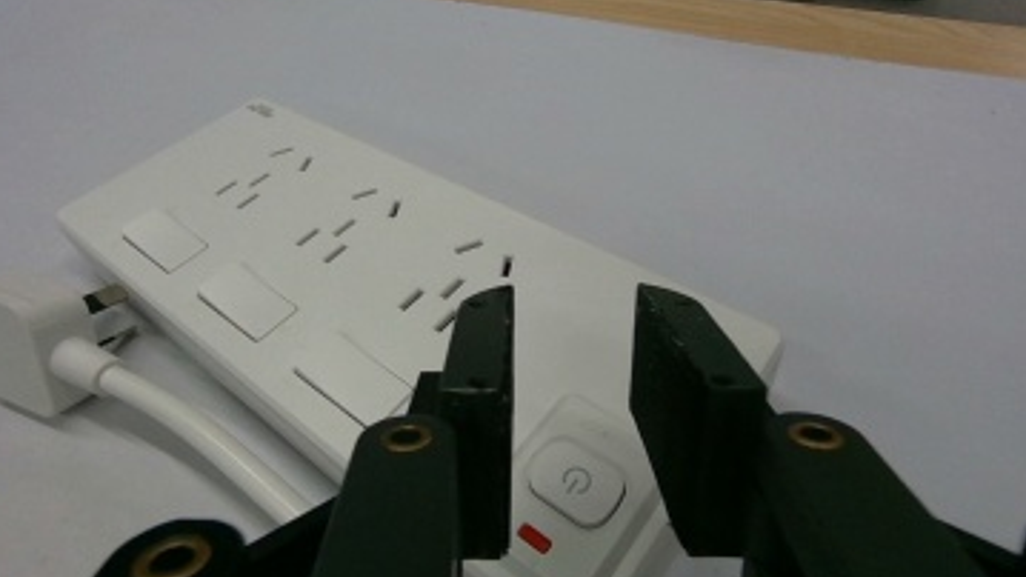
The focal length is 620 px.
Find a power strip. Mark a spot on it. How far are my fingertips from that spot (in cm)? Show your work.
Where the fingertips would meet: at (571, 333), depth ≈ 11.2 cm
Power strip: at (301, 252), depth ≈ 17.7 cm
Ahead = object depth - fingertip depth = 17.7 - 11.2 = 6.5 cm
Right of the fingertips ≈ -7.2 cm
Down from the fingertips ≈ -1.9 cm
Total distance = sqrt(ahead^2 + right^2 + down^2) = sqrt(6.5^2 + (-7.2)^2 + (-1.9)^2) = 9.9 cm
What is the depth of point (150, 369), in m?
0.187
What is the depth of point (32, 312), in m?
0.157
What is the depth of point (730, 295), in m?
0.185
